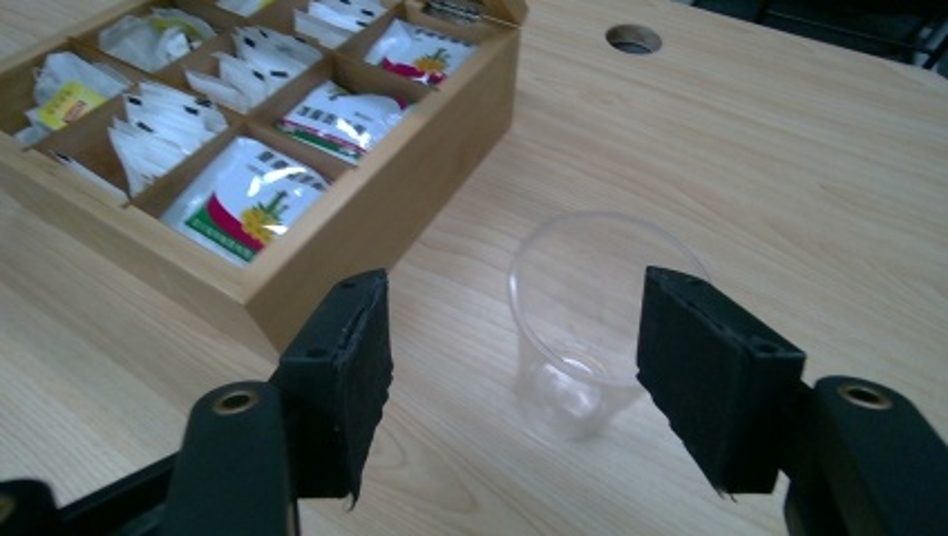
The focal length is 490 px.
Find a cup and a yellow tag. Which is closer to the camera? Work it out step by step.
Cup: at (584, 257), depth ≈ 19.4 cm
Yellow tag: at (74, 99), depth ≈ 26.4 cm
Depths: 19.4 < 26.4
Closer: cup
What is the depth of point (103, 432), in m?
0.225
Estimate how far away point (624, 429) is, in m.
0.230
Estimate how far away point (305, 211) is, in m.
0.206
